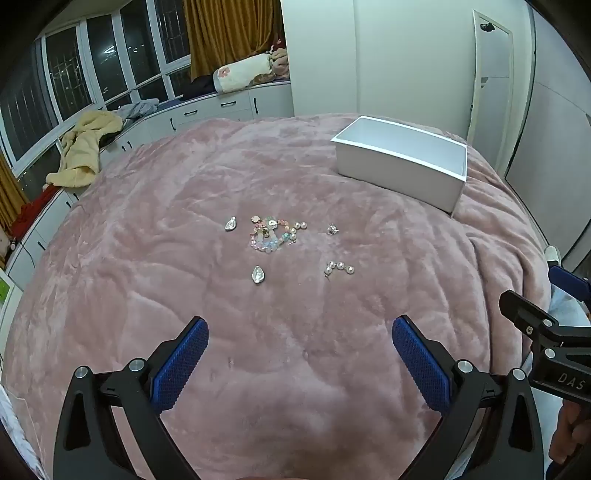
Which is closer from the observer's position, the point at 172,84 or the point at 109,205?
the point at 109,205

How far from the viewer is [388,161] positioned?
39.7cm

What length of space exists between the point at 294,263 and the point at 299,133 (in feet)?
1.65

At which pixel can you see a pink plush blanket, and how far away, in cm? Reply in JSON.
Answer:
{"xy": [184, 259], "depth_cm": 36.9}

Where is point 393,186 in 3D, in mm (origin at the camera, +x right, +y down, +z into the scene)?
(207, -144, 440)

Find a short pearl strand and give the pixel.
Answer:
(339,266)

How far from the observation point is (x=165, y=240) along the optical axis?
391 millimetres

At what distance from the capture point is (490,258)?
29.2 cm

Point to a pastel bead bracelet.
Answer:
(271,235)

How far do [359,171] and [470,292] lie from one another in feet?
1.10

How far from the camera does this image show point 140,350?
26.6cm

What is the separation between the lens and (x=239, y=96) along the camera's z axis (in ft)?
4.50

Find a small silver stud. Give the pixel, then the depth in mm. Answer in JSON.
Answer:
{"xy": [332, 229], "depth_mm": 398}

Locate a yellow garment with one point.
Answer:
(84, 148)

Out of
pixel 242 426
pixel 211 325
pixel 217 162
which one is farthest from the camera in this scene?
pixel 217 162

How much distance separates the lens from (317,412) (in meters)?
0.23

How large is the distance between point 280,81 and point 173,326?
166.4 centimetres

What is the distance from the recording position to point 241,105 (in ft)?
4.69

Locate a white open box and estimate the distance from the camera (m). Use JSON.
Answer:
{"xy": [402, 163], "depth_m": 0.379}

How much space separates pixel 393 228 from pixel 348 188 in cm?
13.9

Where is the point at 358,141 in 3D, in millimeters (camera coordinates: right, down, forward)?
(163, -302, 540)

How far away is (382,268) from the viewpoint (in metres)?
0.34

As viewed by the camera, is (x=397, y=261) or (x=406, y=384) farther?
(x=397, y=261)
